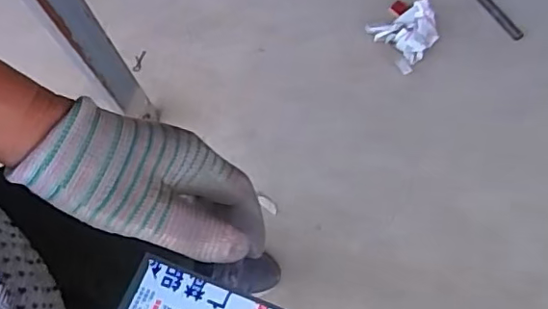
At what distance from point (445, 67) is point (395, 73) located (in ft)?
0.435

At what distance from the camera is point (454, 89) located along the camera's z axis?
1348 mm

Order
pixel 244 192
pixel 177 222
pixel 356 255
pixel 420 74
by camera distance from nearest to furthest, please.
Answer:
pixel 177 222 → pixel 244 192 → pixel 356 255 → pixel 420 74

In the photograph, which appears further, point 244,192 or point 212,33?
point 212,33

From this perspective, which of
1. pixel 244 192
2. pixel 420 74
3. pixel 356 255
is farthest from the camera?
pixel 420 74

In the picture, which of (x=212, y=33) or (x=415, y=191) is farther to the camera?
(x=212, y=33)

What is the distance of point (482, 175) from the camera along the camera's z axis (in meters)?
1.249

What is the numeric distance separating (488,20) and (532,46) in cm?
12.6

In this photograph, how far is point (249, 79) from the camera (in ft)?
4.491

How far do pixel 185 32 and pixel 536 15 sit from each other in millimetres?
920

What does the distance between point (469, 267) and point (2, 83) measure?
3.667ft

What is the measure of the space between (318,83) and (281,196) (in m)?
0.303

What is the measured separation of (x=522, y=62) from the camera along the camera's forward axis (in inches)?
53.05

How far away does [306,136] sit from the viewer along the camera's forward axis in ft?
4.280

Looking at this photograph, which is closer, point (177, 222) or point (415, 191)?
point (177, 222)

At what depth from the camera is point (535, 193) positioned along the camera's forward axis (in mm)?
1201

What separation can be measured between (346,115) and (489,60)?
15.46 inches

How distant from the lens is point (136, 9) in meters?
1.492

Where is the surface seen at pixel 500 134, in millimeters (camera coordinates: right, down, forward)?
(533, -48, 1284)

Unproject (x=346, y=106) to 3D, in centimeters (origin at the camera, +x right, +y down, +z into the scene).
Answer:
(17.6, -11.7, 133.4)

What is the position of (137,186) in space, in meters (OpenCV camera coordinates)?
(-0.073, 0.017, 0.296)

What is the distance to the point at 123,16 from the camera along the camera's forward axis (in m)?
1.485

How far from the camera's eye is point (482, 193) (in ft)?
4.045
